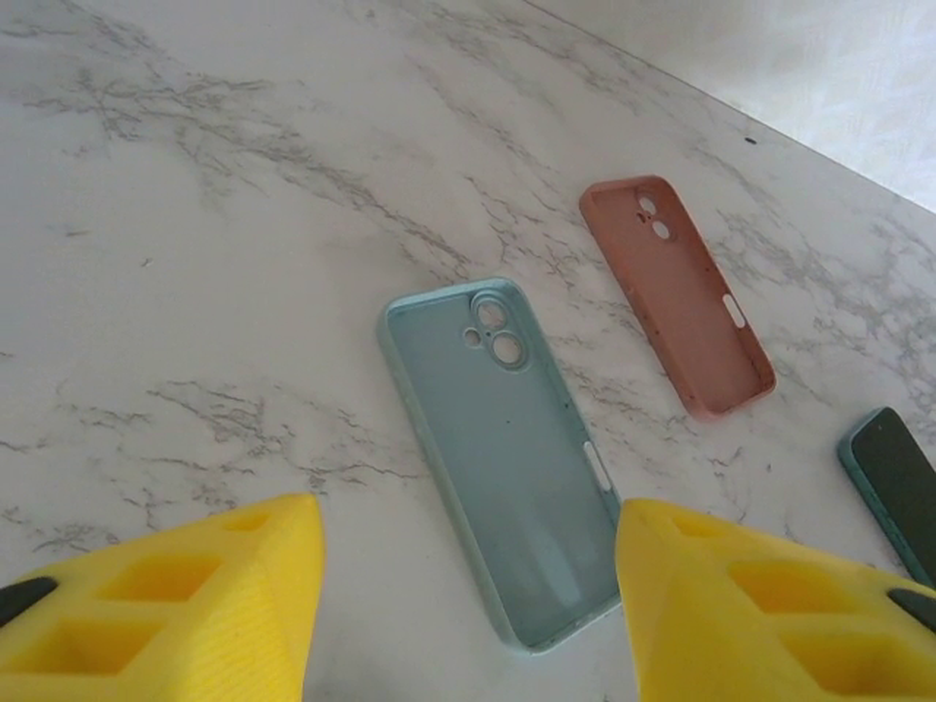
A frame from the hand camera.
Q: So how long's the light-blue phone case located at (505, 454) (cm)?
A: roughly 15.3 cm
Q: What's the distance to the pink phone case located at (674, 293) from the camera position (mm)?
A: roughly 335 mm
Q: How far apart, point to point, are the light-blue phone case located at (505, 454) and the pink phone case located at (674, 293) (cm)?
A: roughly 16.0 cm
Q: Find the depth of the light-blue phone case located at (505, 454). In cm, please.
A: roughly 24.3 cm
